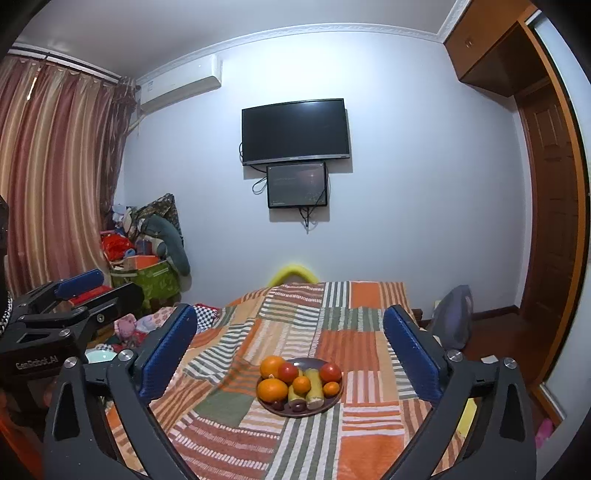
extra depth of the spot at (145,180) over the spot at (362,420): 143 centimetres
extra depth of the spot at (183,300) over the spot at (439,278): 42 centimetres
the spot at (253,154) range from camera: 147 centimetres
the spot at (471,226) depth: 132 centimetres
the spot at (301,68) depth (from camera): 136 centimetres
